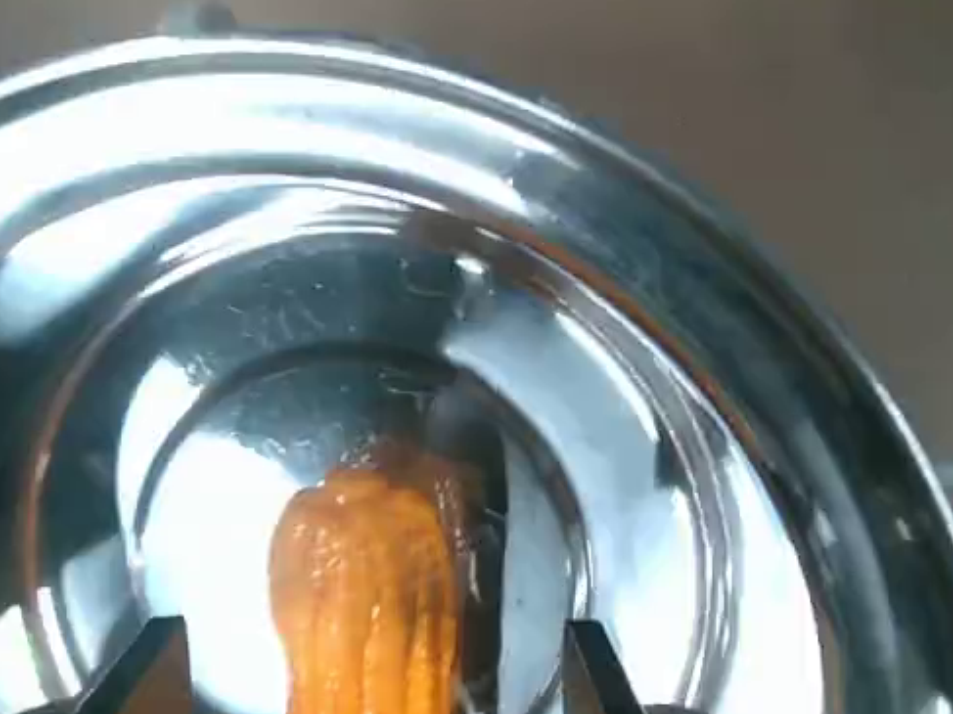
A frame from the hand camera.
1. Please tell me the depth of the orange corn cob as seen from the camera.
Close to 0.17 m.
